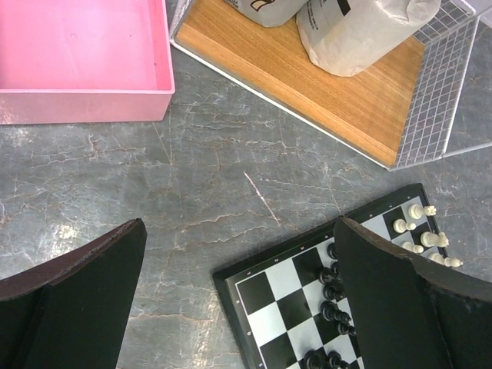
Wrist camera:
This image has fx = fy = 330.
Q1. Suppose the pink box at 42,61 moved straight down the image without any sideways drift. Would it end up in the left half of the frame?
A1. yes

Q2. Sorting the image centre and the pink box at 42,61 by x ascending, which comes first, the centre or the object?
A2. the object

